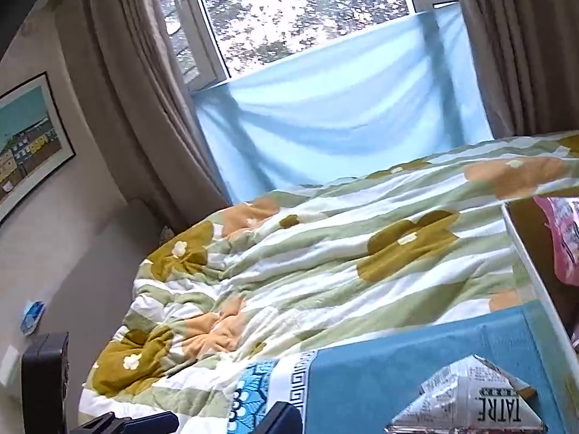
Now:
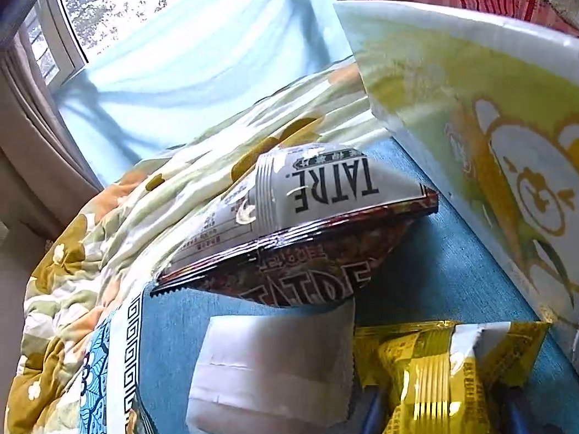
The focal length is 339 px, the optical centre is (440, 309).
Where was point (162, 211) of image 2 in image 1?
[295, 254]
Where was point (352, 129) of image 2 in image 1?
[482, 240]
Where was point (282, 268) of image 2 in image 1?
out of view
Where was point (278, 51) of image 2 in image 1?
[416, 118]
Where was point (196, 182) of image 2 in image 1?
[332, 239]
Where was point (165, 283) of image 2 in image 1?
[393, 432]
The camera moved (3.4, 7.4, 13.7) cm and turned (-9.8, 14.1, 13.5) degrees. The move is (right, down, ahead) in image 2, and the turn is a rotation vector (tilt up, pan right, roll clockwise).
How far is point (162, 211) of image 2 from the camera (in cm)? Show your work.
Same point in image 1: (295, 254)
Lens distortion: too large to triangulate
Estimated depth ≈ 62.7 cm
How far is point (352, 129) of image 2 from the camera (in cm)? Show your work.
Same point in image 1: (482, 240)
Lens distortion: too large to triangulate
Estimated depth ≈ 60.1 cm
